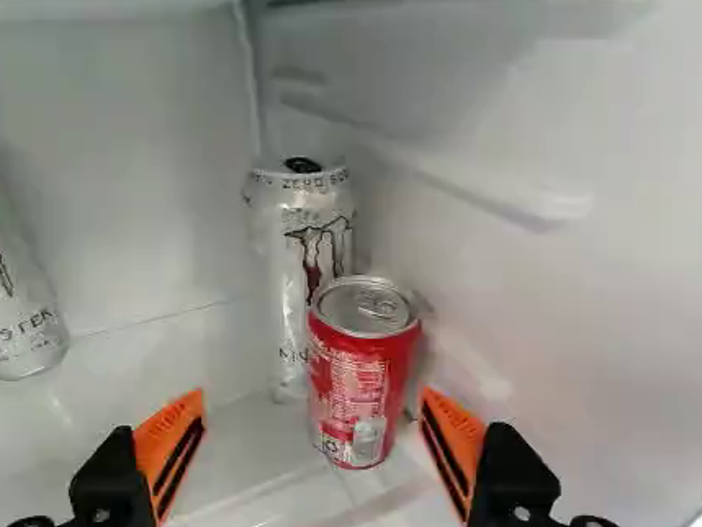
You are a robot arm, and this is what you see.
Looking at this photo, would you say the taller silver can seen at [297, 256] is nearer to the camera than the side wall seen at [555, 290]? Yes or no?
no
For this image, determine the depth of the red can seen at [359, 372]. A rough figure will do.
about 0.18 metres
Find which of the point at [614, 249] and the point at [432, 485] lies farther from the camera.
the point at [432, 485]
